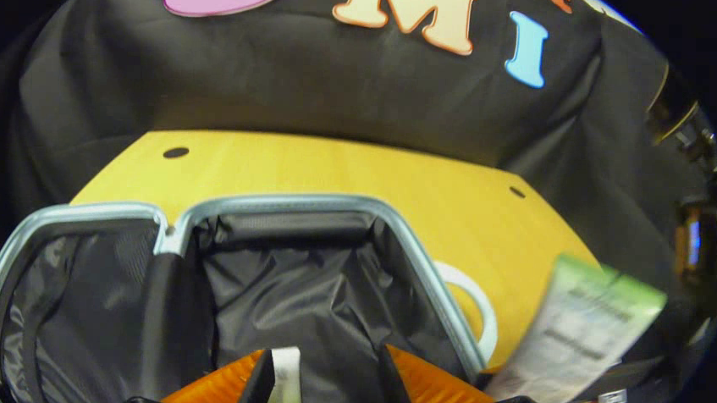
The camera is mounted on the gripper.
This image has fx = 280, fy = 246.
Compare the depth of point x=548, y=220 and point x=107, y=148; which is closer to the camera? Point x=107, y=148
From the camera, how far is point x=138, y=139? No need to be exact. About 48 cm
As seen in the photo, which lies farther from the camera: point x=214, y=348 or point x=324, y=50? Point x=324, y=50
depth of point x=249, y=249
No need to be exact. About 28 cm
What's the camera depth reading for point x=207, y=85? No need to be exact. About 47 cm
